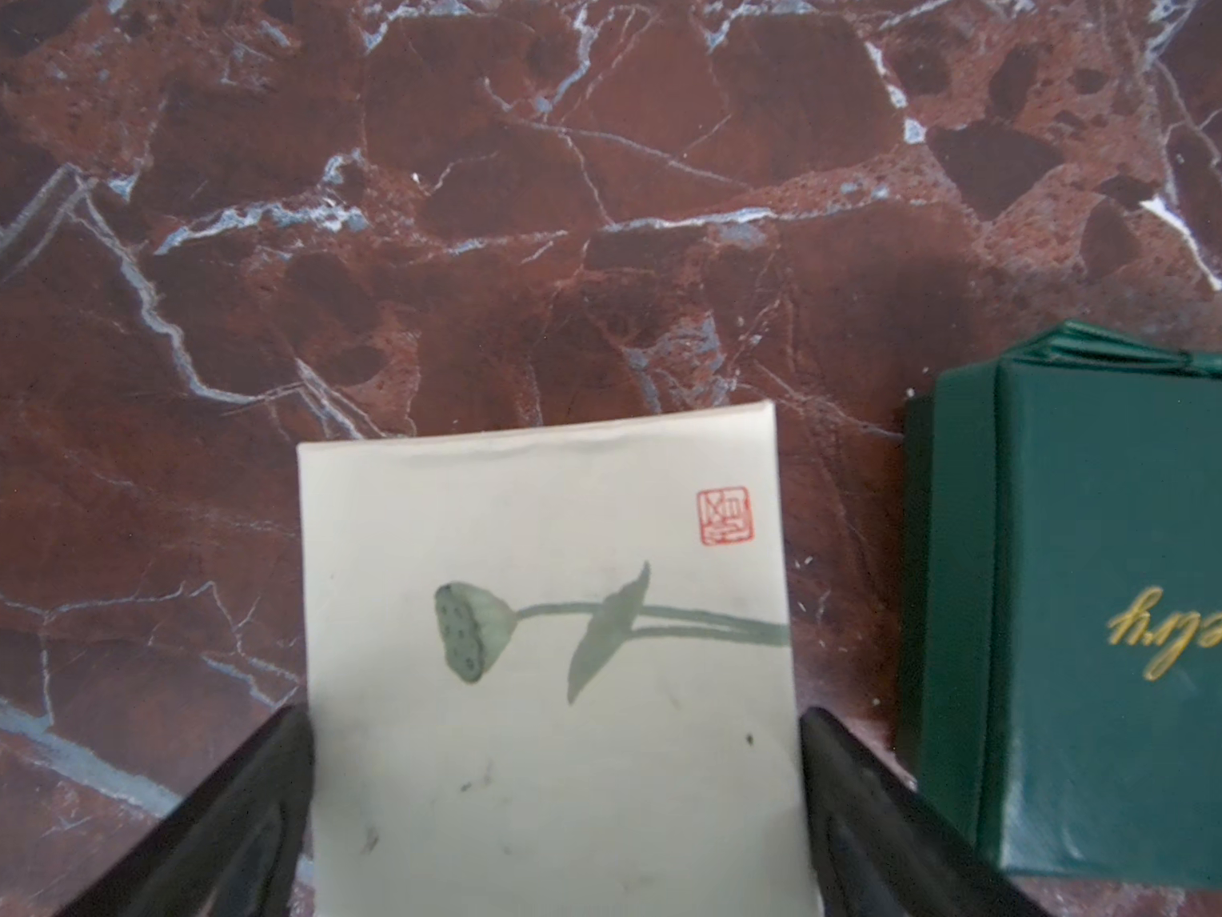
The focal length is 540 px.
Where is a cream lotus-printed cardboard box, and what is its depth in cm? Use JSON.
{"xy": [545, 594], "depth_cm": 9.1}
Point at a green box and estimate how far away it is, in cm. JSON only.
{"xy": [1116, 742], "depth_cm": 9.3}
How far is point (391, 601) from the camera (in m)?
0.092
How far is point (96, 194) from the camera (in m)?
0.142
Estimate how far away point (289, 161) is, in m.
0.141
